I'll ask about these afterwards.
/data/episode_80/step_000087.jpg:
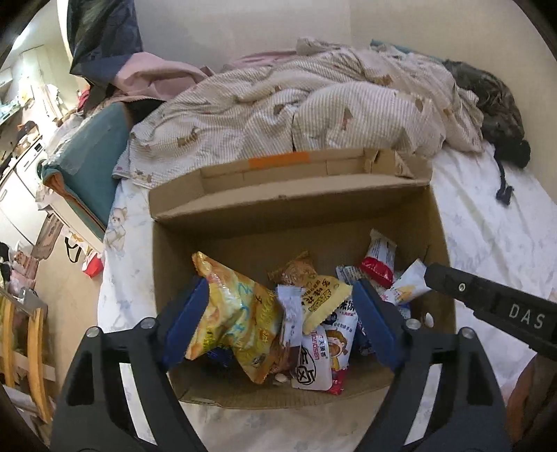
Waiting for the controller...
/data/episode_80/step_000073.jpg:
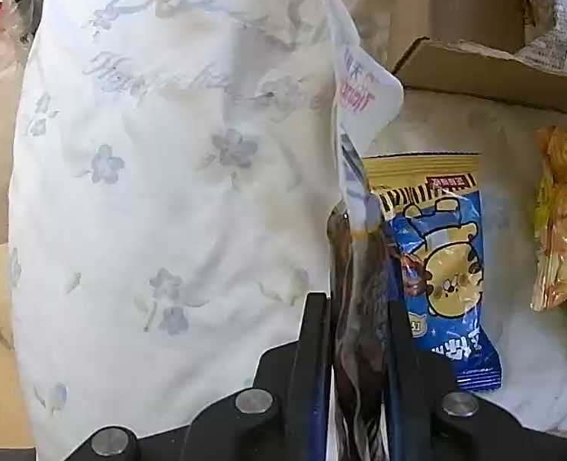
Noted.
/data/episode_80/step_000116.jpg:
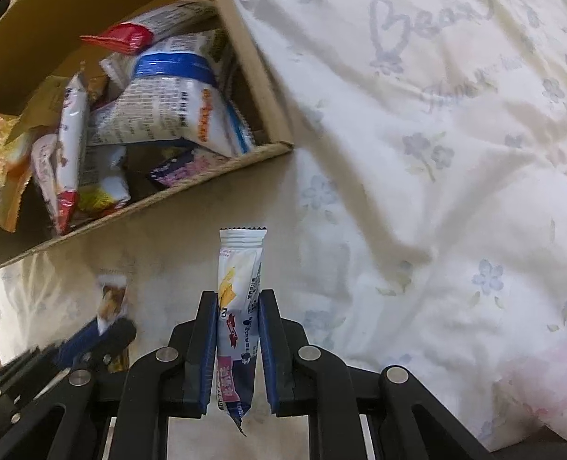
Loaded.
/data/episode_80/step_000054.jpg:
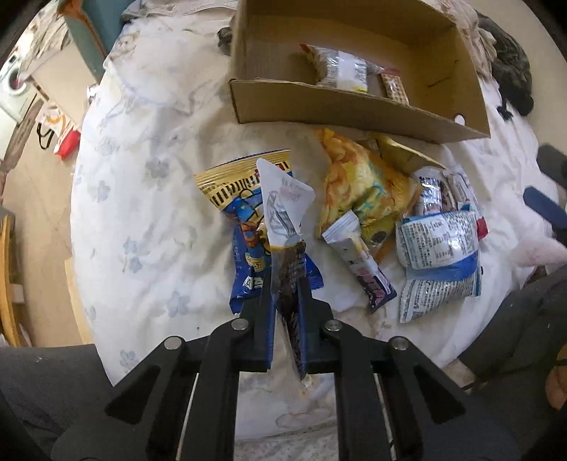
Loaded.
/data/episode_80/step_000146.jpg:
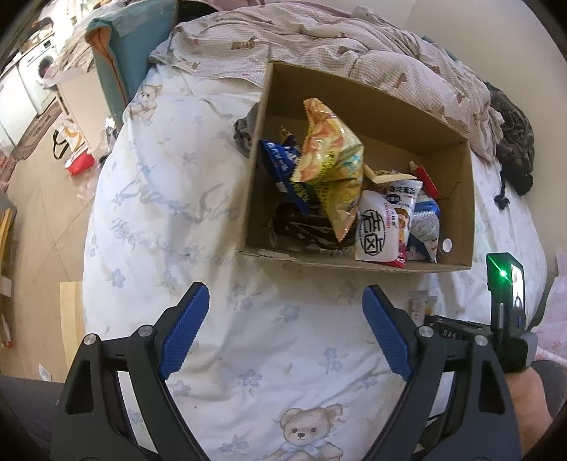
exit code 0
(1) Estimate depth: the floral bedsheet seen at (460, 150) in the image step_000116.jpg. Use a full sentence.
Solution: The z-distance from the camera to the floral bedsheet seen at (460, 150) in the image step_000116.jpg is 13.7 centimeters.
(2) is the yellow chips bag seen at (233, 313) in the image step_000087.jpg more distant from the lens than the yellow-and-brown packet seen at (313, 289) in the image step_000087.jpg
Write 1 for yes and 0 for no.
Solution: 0
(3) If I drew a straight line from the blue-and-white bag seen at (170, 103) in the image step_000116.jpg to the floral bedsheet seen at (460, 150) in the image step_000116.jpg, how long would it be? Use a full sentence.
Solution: The segment joining the blue-and-white bag seen at (170, 103) in the image step_000116.jpg and the floral bedsheet seen at (460, 150) in the image step_000116.jpg has a length of 16.2 centimeters.
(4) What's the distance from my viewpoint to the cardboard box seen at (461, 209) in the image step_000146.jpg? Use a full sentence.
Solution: The cardboard box seen at (461, 209) in the image step_000146.jpg appears at a camera distance of 22.8 centimeters.
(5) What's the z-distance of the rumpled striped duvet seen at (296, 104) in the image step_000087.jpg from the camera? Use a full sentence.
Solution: The depth of the rumpled striped duvet seen at (296, 104) in the image step_000087.jpg is 44.3 centimeters.
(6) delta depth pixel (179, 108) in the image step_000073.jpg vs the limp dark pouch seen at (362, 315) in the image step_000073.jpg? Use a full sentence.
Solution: How much farther pixel (179, 108) in the image step_000073.jpg is than the limp dark pouch seen at (362, 315) in the image step_000073.jpg from the camera: 16.0 centimeters.
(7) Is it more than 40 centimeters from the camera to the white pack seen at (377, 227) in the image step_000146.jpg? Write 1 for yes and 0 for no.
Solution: 0
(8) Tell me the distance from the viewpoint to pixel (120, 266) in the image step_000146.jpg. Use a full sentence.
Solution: The camera sees pixel (120, 266) in the image step_000146.jpg at a depth of 20.5 centimeters.
